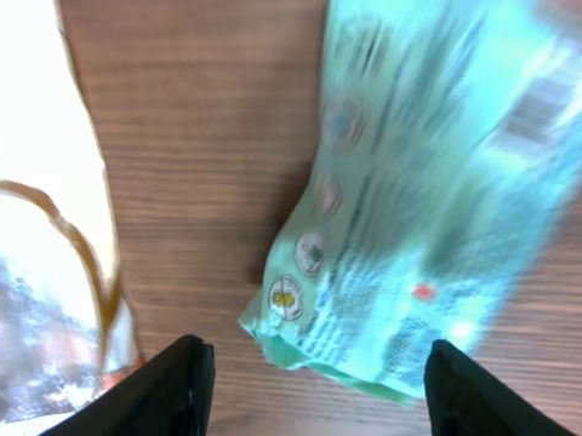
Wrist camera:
Someone sees this photo reflected in a mirror. Which half, right or left, should they look at to find the teal packet located at (x=479, y=90)?
1. left
2. right
=> 1
A person stands in front of the camera, facing it. Which of their hands, right or left, is nearer to the bag located at (x=32, y=340)?
1. left
2. right
=> 2
Where, right or left, would the teal packet located at (x=479, y=90) be in a top-bottom flipped copy of the picture?
1. left
2. right
=> 2
